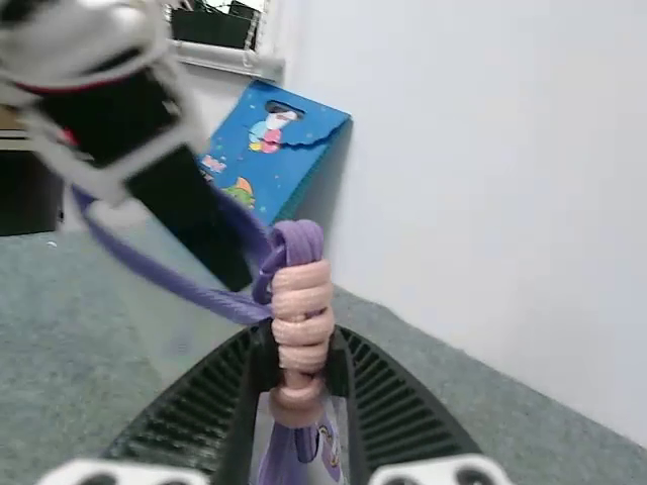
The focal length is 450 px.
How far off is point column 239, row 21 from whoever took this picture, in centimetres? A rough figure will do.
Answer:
68 cm.
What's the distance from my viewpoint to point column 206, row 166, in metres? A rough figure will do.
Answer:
That's 0.64 m.
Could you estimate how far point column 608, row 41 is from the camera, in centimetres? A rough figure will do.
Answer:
40 cm from the camera.
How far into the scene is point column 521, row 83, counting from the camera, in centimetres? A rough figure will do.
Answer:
Roughly 45 cm from the viewpoint.
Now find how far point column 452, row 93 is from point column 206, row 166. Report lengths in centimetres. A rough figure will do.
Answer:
My estimate is 34 cm.
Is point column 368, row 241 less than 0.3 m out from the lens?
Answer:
Nope.
